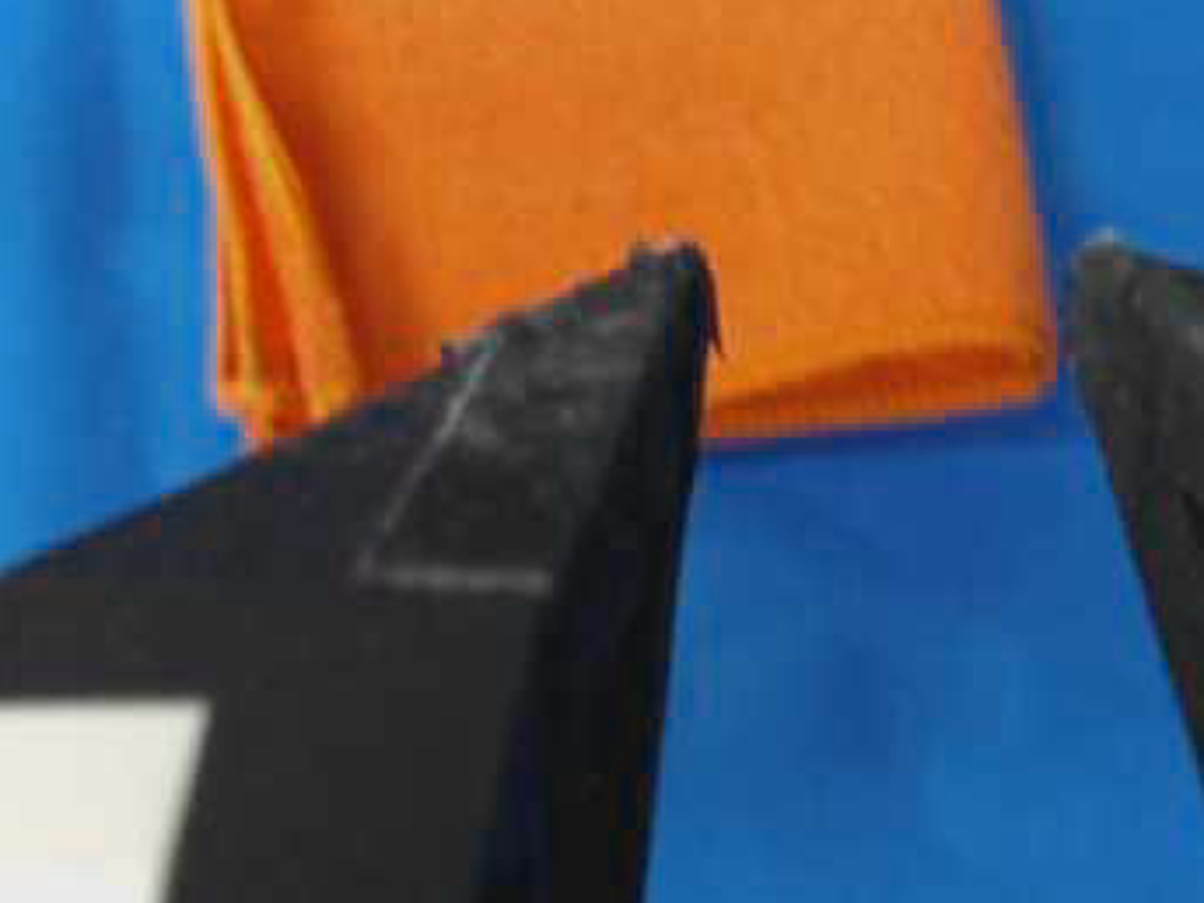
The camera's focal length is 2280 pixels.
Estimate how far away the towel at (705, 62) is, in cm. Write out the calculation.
Physical size ≈ 14.2 cm
Endpoints: (196, 97), (1003, 42)
Apparent size = √((1003 − 196)² + (97 − 42)²) = 809 px
Depth = focal length × physical size / apparent size = 2280 × 14.2 / 809 = 40.0 cm
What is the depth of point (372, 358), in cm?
37.4
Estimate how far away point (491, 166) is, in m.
0.395
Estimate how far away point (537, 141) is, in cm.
39.8
